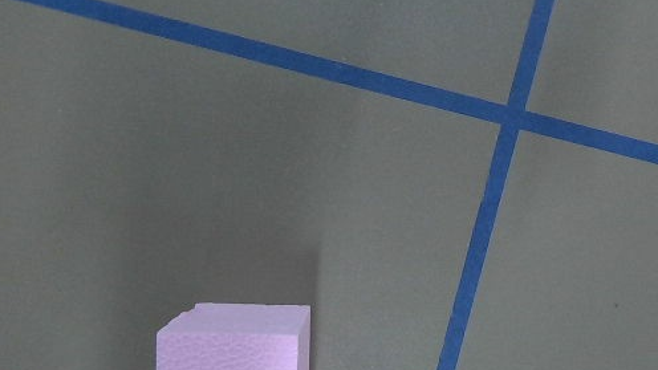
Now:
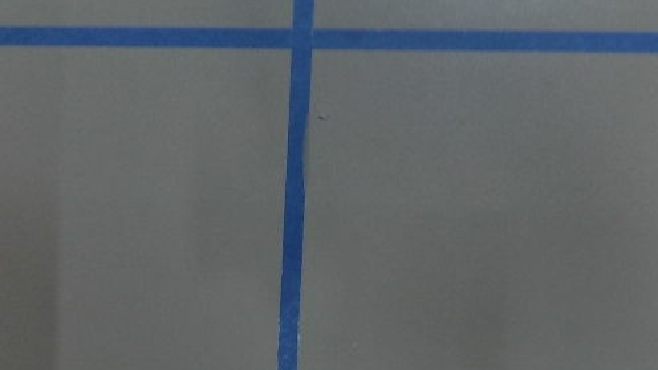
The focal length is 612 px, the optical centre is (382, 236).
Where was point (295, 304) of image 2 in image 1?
out of view
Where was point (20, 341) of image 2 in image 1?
out of view
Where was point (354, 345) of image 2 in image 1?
out of view
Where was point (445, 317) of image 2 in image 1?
out of view
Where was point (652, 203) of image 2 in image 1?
[38, 146]
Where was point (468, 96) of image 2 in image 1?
out of view
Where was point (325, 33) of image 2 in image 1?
out of view
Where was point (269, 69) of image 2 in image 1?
out of view
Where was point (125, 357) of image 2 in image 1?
out of view
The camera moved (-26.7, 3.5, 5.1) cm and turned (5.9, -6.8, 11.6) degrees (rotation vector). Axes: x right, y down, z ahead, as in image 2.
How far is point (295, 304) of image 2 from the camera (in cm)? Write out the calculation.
In image 1: out of view, so can't triangulate
Estimated depth ≈ 29.6 cm
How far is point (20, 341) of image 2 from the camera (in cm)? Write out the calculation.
In image 1: out of view, so can't triangulate
Estimated depth ≈ 30.6 cm
